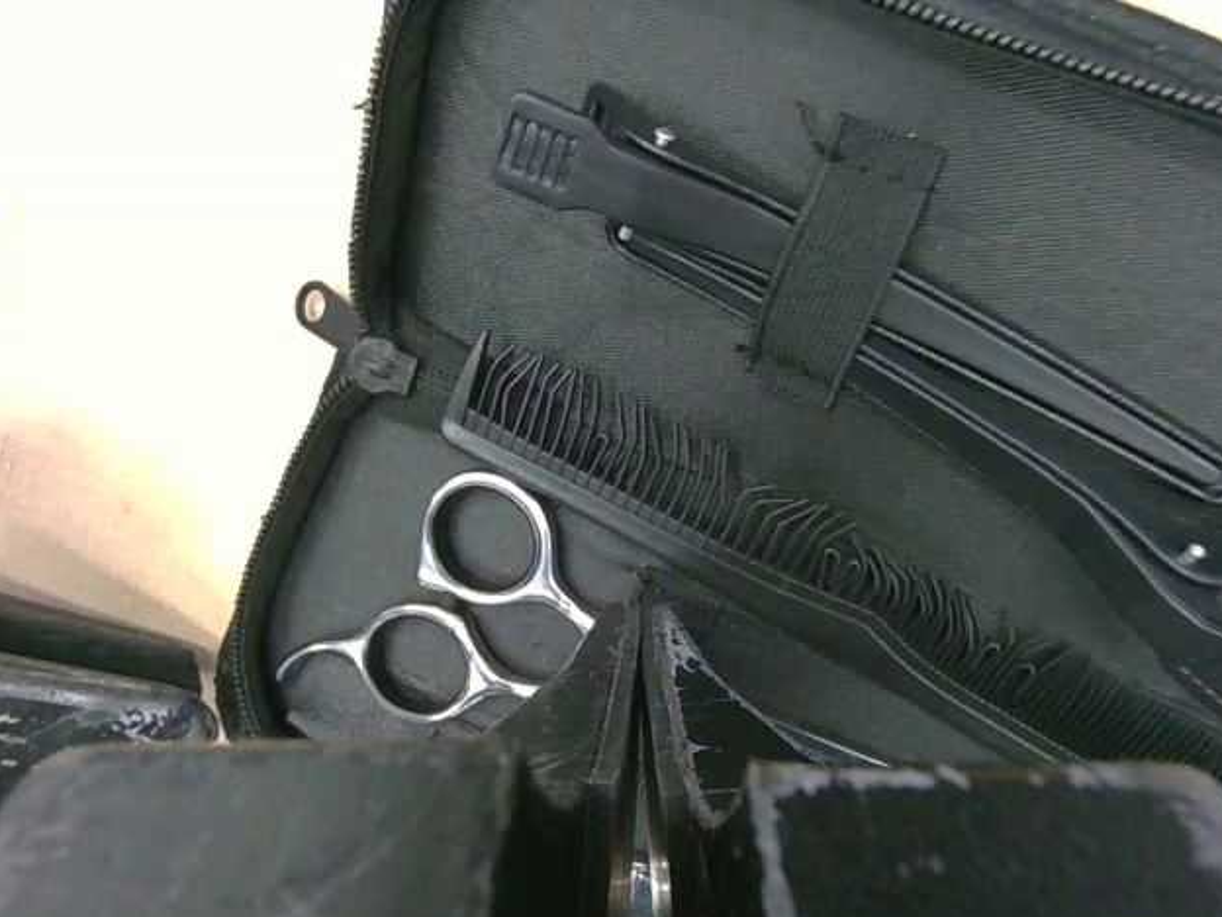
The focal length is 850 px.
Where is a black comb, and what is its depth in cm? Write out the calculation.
Position in the image: (582, 441)
Edge pixels: (867, 674), (924, 573)
Size in pixels = sqrt((924 - 867)^2 + (674 - 573)^2) = 116 px
Real size: about 2.0 cm
Depth = focal length * real size / size in pixels = 850 * 2.0 / 116 = 14.7 cm
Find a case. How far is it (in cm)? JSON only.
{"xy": [1187, 210], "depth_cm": 10.8}
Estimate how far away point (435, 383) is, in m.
0.162
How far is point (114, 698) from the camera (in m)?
0.157
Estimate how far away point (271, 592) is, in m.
0.176
